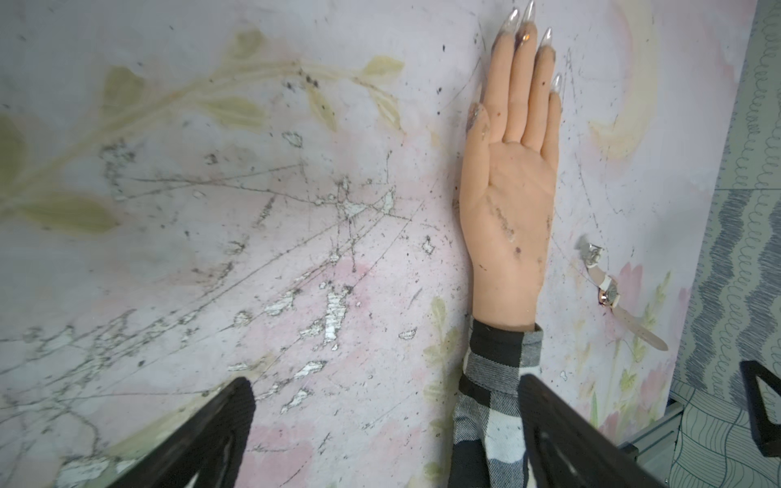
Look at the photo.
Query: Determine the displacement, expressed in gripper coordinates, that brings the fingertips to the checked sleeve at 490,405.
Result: 7.5 centimeters right / 9.9 centimeters down / 6.1 centimeters forward.
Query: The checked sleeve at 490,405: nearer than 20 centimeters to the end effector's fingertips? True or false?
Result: True.
